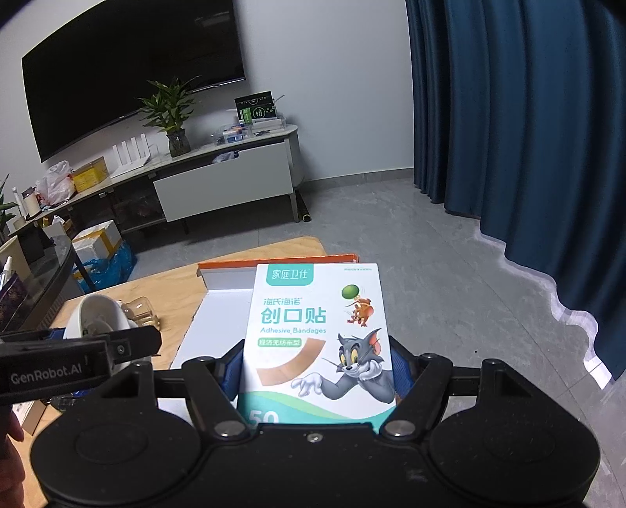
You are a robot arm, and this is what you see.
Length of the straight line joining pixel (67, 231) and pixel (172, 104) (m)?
0.802 m
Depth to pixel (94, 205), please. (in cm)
109.8 cm
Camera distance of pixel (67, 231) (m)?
1.037 m
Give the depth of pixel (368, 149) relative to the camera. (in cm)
153.5 cm
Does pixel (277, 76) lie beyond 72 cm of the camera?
yep
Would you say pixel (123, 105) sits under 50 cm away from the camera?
nope
